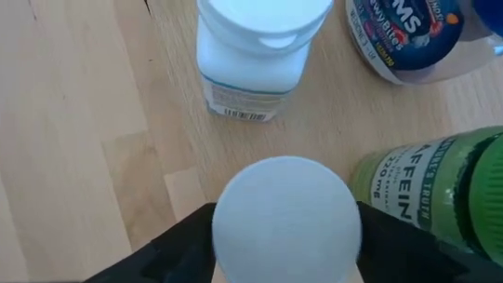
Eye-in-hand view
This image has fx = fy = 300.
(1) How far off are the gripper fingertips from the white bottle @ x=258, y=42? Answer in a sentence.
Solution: Right now, the white bottle @ x=258, y=42 is 60 millimeters from the gripper tips.
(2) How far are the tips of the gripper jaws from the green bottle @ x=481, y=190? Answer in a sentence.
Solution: From the fingertips, the distance to the green bottle @ x=481, y=190 comes to 59 millimeters.
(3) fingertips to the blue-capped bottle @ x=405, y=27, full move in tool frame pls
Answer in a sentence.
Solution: In the end effector's own frame, reaching the blue-capped bottle @ x=405, y=27 takes a move of 53 millimeters to the right, 66 millimeters up and 43 millimeters forward.
